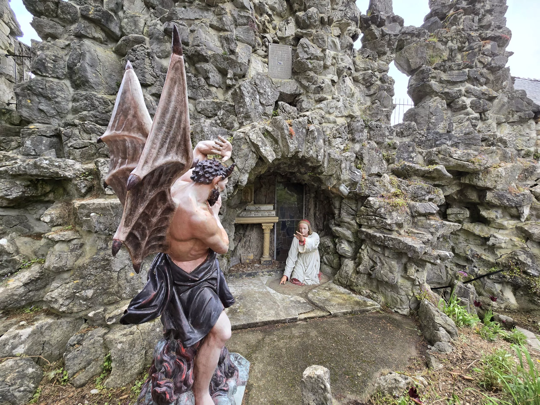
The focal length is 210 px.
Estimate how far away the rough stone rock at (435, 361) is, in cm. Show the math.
Opposite edges: (425, 351), (442, 368)
True size ~ 28.8 cm
Apparent size = sqrt((442 - 425)**2 + (368 - 351)**2) = 24 px
Depth = focal length * true size / apparent size = 210 * 28.8 / 24 = 252.0 cm
